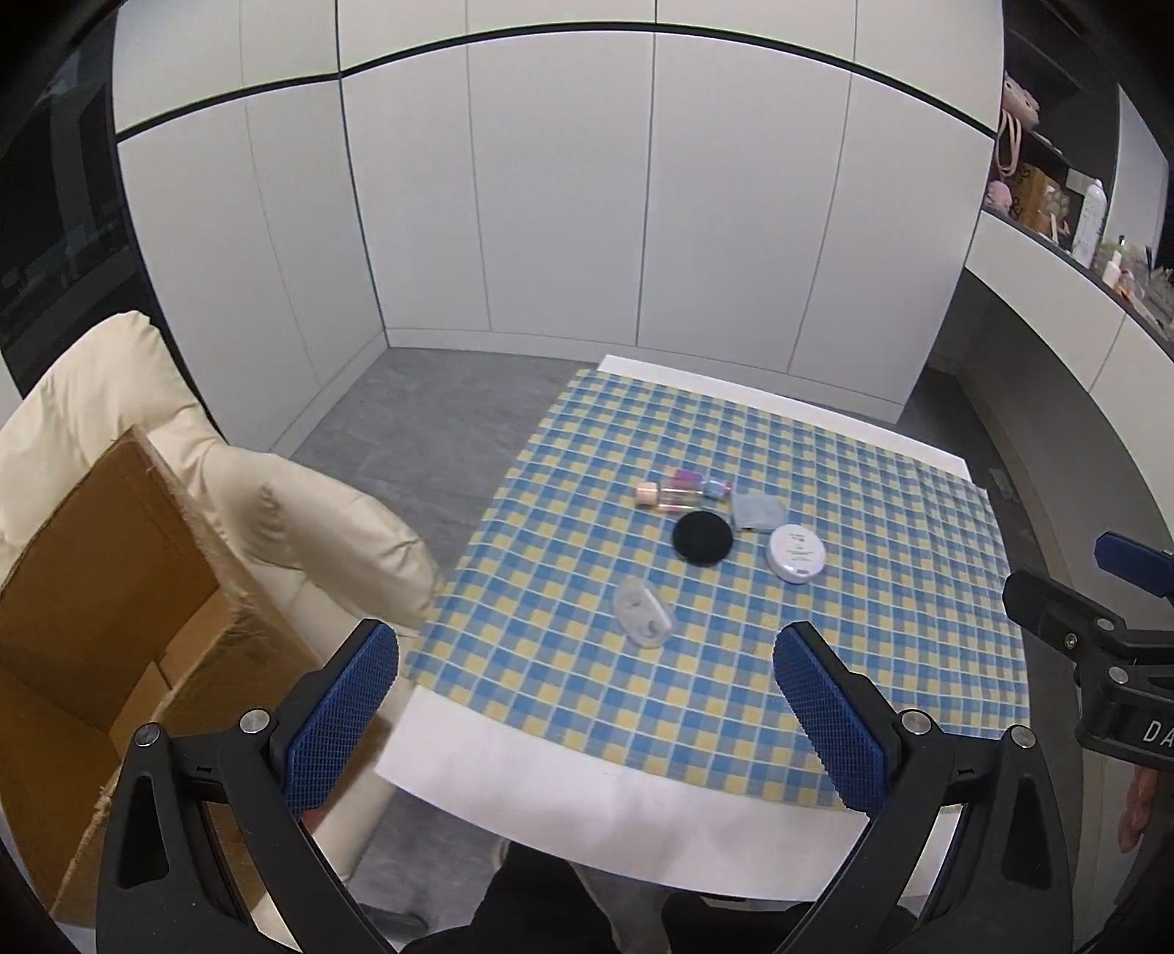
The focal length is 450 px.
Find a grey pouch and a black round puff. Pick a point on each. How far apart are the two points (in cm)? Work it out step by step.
Grey pouch: pixel (757, 511), depth ≈ 38.4 cm
Black round puff: pixel (701, 537), depth ≈ 37.5 cm
Offset in the image plane ≈ 6.0 cm
Depth offset = 38.4 - 37.5 = 0.9 cm
Distance = √(offset in the image plane² + depth offset²) = √(6.0² + 0.9²) = 6.1 cm
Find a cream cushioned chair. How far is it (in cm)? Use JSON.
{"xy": [309, 530], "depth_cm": 32.8}
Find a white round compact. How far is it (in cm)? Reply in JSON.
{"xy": [794, 552], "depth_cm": 35.4}
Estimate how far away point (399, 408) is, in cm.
123.9
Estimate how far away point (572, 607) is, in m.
0.34
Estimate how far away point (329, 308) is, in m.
1.10
